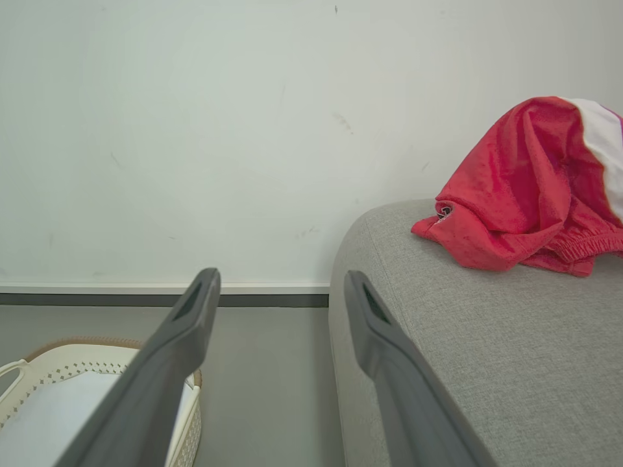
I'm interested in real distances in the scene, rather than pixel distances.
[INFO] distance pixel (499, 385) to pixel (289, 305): 58 cm.
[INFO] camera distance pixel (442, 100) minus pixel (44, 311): -14 cm.
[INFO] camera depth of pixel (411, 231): 41 cm.
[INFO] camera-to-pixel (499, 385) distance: 22 cm.
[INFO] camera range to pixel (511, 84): 56 cm.
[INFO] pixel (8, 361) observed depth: 58 cm.
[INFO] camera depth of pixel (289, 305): 77 cm.
